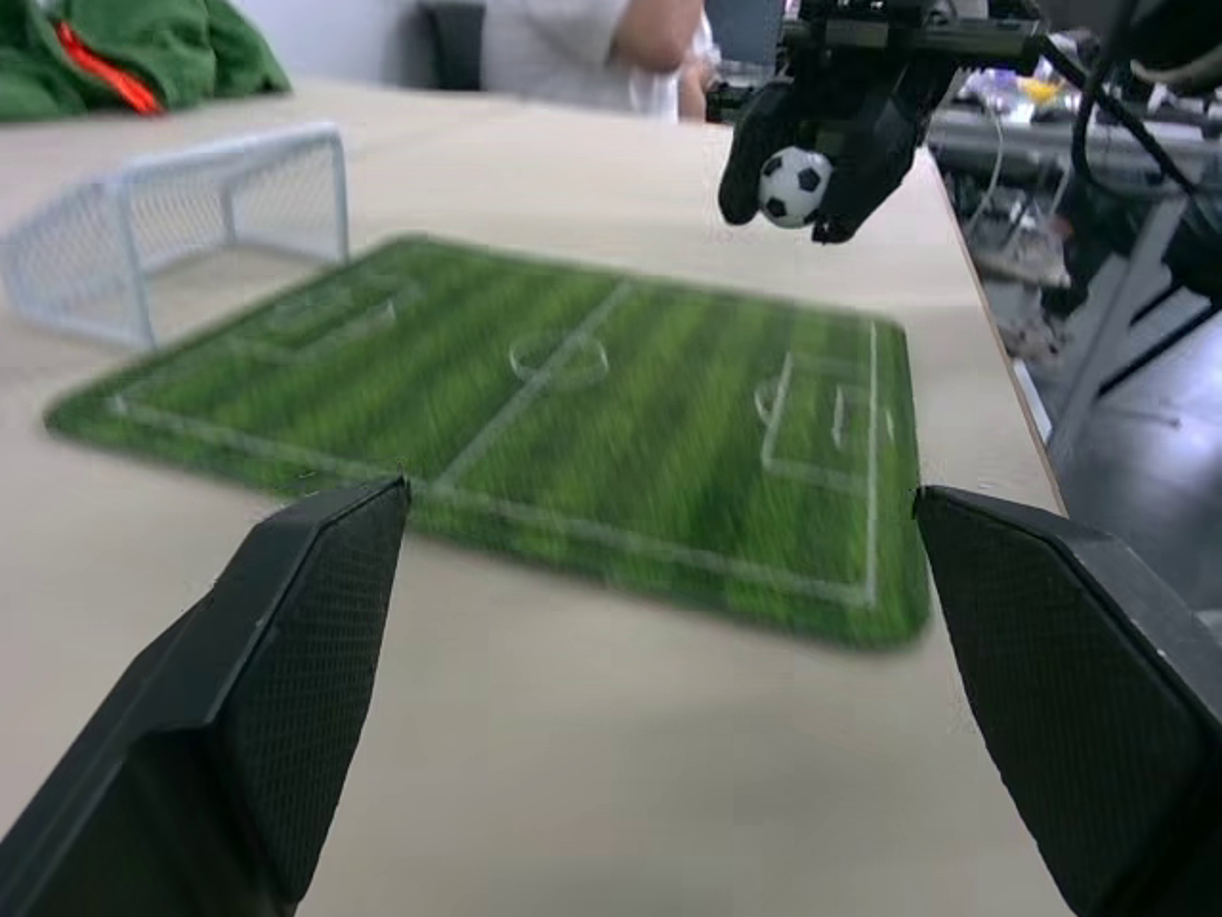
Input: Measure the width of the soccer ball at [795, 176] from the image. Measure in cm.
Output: about 2.2cm
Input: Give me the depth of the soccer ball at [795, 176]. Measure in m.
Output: about 0.250m
